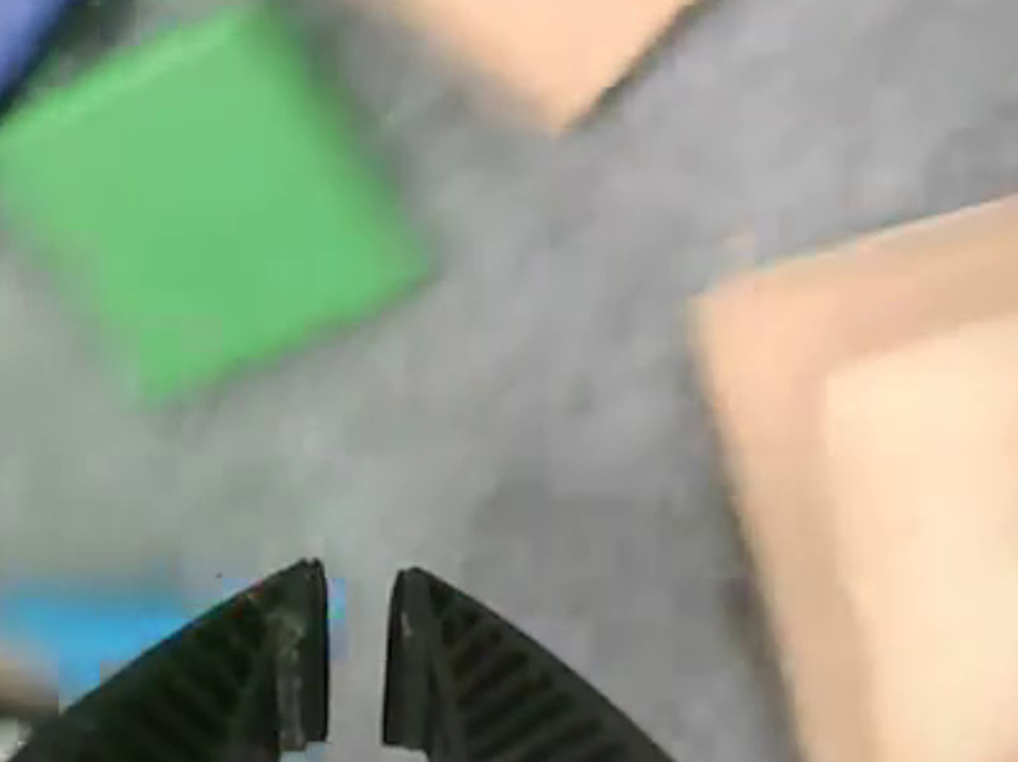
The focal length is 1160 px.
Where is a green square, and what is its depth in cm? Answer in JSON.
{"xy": [195, 185], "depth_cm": 12.1}
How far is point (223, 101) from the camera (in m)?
0.117
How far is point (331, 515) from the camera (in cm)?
15.1
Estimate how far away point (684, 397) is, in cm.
14.0
